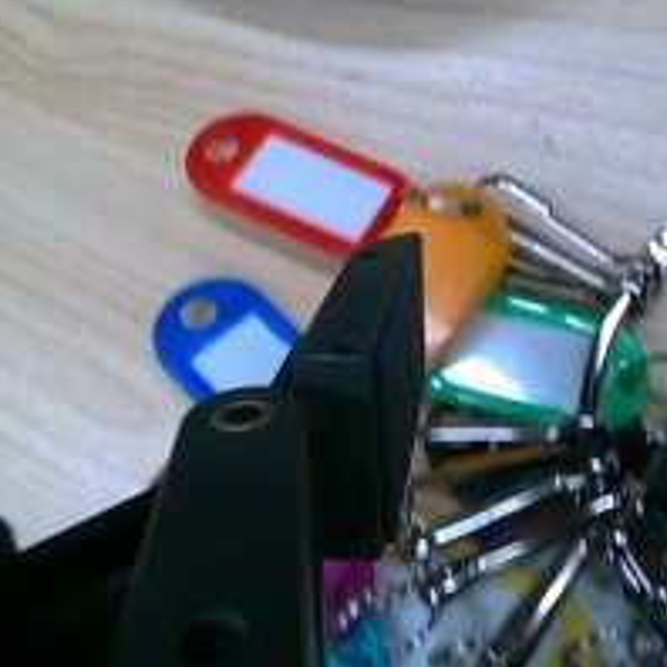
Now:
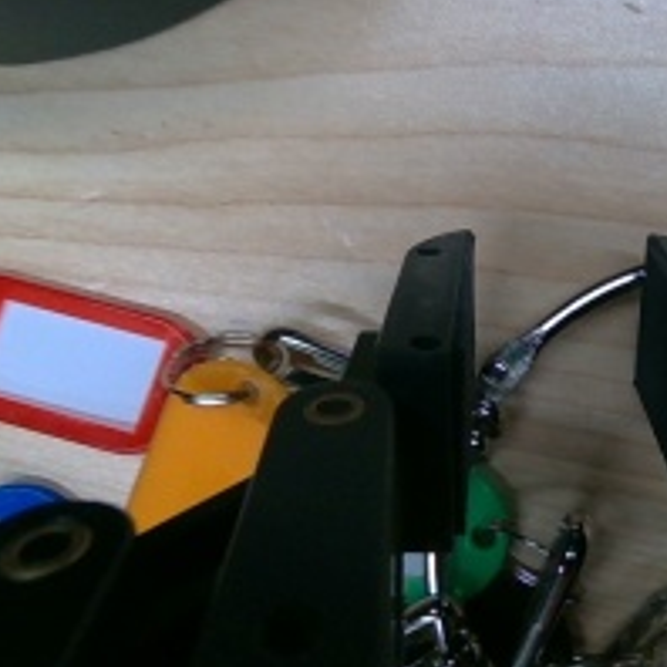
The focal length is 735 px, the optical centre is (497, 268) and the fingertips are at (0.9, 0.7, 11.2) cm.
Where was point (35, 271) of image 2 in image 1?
[294, 119]
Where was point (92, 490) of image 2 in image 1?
[287, 300]
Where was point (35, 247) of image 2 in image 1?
[298, 103]
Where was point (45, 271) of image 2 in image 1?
[302, 121]
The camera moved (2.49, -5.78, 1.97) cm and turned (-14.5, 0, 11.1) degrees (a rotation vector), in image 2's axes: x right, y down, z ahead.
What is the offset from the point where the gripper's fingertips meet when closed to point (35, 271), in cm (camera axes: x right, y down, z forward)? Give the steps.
In image 1: (294, 119)
Lens distortion: small
Corrected for the turn = (294, 119) rotated by (14.5, 0, -11.1) degrees = (231, -41)
Disparity in y = -41 − 271 = -312 px
Pixels from centre = -41 − 268 = -309 px
Depth = (focal length × move down − pixels from centre × move ahead) / disparity = (735 × (-5.78) − (-309) × 1.97) / (-312) = (-4248.3 − (-608.73)) / (-312) = -3639.57 / (-312) = 11.7 cm
Right of the camera = (x − centre x) × depth / focal length = (35 − 497) × 11.7 / 735 = -7.4 cm
Down from the camera = (y − centre y) × depth / focal length = (271 − 268) × 11.7 / 735 = 0.0 cm
Offset = (right, down, depth) − fingertips = (-7.4, 0.0, 11.7) − (0.9, 0.7, 11.2) = (-8.3, -0.7, 0.5) cm
Between the fingers? no
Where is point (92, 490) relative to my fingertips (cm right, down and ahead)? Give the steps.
In image 1: (287, 300)
Lens distortion: small
Corrected for the turn = (287, 300) rotated by (14.5, 0, -11.1) degrees = (276, 154)
Disparity in y = 154 − 490 = -336 px
Pixels from centre = 154 − 268 = -114 px
Depth = (focal length × move down − pixels from centre × move ahead) / disparity = (735 × (-5.78) − (-114) × 1.97) / (-336) = (-4248.3 − (-224.58)) / (-336) = -4023.72 / (-336) = 12.0 cm
Right of the camera = (x − centre x) × depth / focal length = (92 − 497) × 12.0 / 735 = -6.6 cm
Down from the camera = (y − centre y) × depth / focal length = (490 − 268) × 12.0 / 735 = 3.6 cm
Offset = (right, down, depth) − fingertips = (-6.6, 3.6, 12.0) − (0.9, 0.7, 11.2) = (-7.5, 2.9, 0.8) cm
Between the fingers? no
